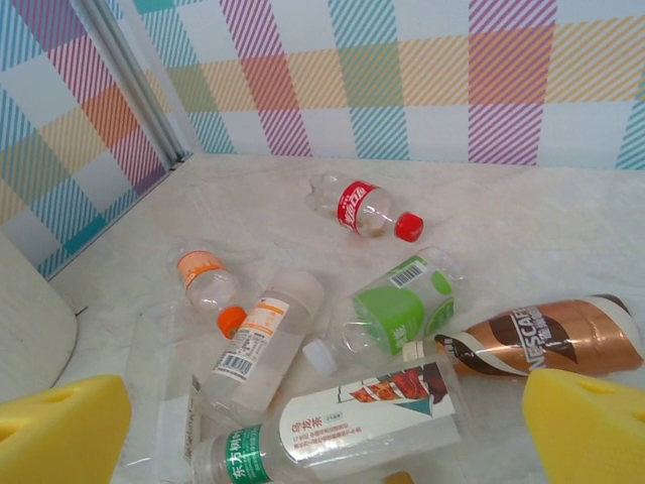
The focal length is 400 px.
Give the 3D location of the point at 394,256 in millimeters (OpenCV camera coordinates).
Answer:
(88, 15, 456)

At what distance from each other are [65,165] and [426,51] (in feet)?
2.00

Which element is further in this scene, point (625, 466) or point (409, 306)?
point (409, 306)

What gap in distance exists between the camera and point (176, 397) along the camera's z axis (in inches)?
13.67

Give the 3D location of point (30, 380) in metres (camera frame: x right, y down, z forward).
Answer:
(-0.301, 0.144, 0.410)

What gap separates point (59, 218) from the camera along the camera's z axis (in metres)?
0.68

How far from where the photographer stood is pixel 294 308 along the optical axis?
1.217ft

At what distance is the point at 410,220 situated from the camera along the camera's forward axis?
432 millimetres

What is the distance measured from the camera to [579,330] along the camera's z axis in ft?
0.91

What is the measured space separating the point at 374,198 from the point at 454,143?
19.4 cm

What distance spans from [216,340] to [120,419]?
0.35m

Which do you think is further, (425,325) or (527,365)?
(425,325)

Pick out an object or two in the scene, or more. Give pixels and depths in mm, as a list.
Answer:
- orange-label bottle (207, 282): 420 mm
- white-and-green-label bottle (333, 434): 263 mm
- brown coffee bottle (550, 338): 281 mm
- white label (258, 338): 346 mm
- red-label bottle (365, 206): 451 mm
- green-label bottle (403, 303): 338 mm

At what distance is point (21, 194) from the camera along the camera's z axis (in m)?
0.62

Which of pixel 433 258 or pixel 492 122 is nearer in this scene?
pixel 433 258

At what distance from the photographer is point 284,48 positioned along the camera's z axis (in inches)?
22.93

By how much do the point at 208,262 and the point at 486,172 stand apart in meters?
0.38

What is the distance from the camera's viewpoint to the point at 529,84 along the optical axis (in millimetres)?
469
